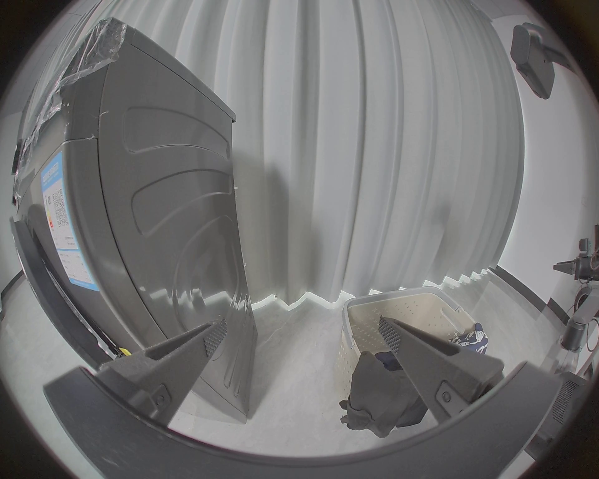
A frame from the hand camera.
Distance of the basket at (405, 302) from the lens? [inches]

~17.8 in

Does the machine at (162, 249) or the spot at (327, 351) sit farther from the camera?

the spot at (327, 351)

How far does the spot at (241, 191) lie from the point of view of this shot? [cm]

~56.3 cm

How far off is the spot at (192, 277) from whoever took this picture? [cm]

~21.3 cm

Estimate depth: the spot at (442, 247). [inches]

~32.6 in

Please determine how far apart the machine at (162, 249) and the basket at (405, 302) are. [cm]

~62.2 cm

